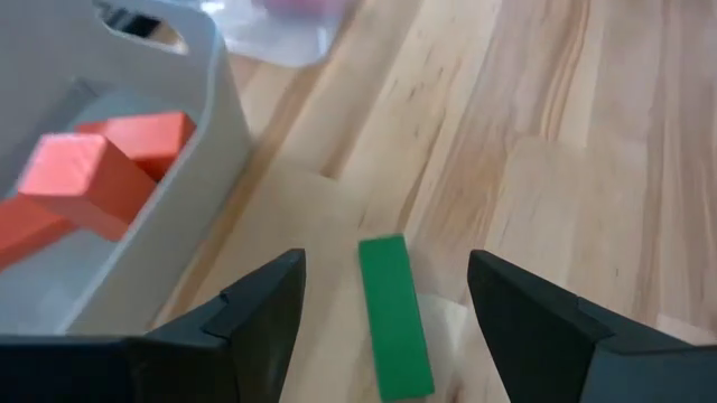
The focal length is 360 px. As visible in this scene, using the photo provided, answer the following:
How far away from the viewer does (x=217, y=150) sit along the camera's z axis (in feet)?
0.597

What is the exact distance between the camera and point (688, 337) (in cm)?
17.2

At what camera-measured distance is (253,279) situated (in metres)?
0.082

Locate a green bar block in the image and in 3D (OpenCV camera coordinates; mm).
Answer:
(394,316), at (16, 52, 168)

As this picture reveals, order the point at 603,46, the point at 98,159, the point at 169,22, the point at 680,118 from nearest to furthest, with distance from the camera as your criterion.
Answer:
1. the point at 98,159
2. the point at 169,22
3. the point at 680,118
4. the point at 603,46

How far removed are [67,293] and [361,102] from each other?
0.652 ft

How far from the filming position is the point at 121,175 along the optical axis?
0.559 feet

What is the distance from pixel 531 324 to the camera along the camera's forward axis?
0.252ft

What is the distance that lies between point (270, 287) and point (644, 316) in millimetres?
192

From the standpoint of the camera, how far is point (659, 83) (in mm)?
242

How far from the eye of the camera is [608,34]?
26.3 cm

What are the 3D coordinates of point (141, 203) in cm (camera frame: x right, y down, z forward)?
(-11.3, -0.1, 18.6)

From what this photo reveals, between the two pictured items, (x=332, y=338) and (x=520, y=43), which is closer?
(x=332, y=338)

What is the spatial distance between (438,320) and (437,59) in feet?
0.588

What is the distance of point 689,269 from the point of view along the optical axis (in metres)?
0.186

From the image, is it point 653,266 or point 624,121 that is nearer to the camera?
point 653,266

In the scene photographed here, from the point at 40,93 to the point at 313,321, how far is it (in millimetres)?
212

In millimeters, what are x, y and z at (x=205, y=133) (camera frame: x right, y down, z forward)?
(-71, -33, 166)
